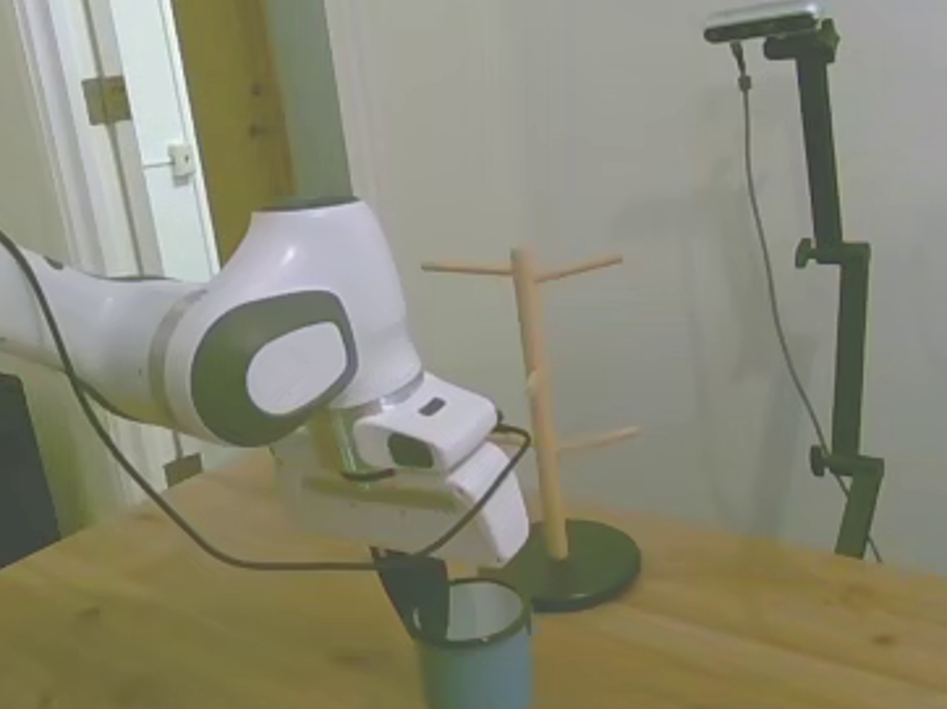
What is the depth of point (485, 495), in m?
0.65
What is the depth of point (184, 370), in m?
0.58
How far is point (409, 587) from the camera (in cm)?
74.3
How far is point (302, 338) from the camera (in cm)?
59.3
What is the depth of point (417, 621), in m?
0.75
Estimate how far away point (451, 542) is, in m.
0.68
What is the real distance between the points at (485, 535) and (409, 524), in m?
0.06
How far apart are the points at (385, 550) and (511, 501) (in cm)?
12.0
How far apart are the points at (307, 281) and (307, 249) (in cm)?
1.9
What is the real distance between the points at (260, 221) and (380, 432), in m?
0.15
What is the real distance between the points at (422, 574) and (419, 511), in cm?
6.2
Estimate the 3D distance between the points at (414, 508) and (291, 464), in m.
0.11
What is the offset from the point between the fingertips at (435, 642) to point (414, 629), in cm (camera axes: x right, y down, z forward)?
-1.5, -1.3, -1.1
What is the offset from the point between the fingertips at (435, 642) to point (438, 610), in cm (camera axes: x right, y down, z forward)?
0.2, -2.9, -2.1
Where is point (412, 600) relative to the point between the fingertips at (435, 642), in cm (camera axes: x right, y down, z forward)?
-1.7, -3.6, -2.0
